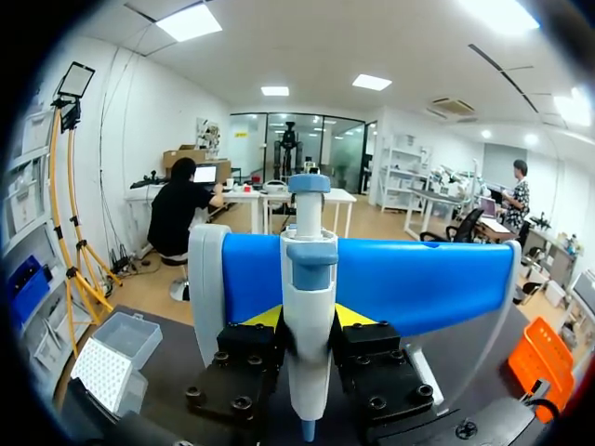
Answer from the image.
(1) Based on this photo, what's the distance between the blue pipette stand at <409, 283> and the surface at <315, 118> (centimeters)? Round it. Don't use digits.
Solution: five hundred eighty centimetres
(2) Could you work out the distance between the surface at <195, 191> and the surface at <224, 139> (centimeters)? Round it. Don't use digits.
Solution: four hundred thirty-two centimetres
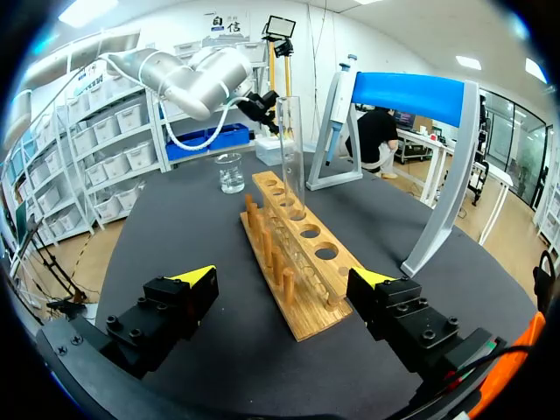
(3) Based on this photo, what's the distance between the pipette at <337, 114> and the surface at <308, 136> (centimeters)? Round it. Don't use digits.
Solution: two hundred forty-six centimetres
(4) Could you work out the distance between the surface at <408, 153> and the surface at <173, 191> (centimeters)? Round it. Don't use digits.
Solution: three hundred fifty-one centimetres
